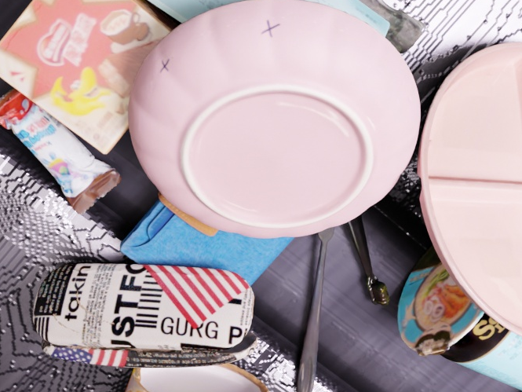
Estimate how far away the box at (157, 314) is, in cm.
55.0
